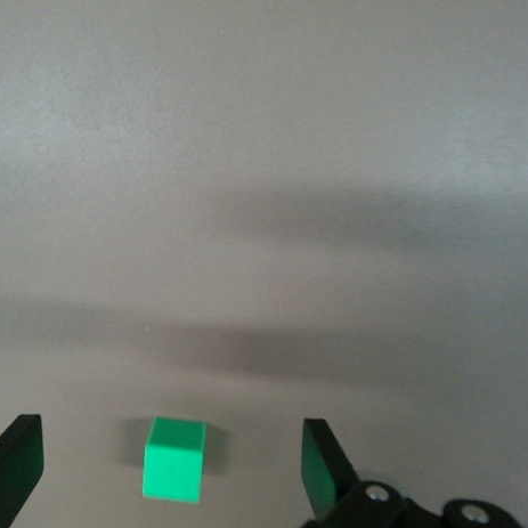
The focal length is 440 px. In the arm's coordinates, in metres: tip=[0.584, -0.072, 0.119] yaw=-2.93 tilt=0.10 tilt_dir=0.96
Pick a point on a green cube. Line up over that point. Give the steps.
Green cube: at (175, 457)
Going straight down, the gripper lands at: (199, 346)
Offset right in the picture ≈ -0.013 m
Offset up in the picture ≈ -0.062 m
Picture right, in the arm's axes = (cos(yaw), sin(yaw)) = (cos(-2.93), sin(-2.93)) = (-0.978, -0.210)
Picture up, in the arm's axes = (-sin(yaw), cos(yaw)) = (0.210, -0.978)
Move = offset right × picture right + offset up × picture up = -0.013 × (-0.978, -0.210) + (-0.062) × (0.210, -0.978) = (0.000, 0.063) m
New position = tip + move = (0.584, -0.072) + (0.000, 0.063) = (0.584, -0.009) m
Length of the move = √(0.000² + 0.063²) = 0.063 m
Lined up before moving (within 0.02 m)? 0.063 ≥ 0.02, so no
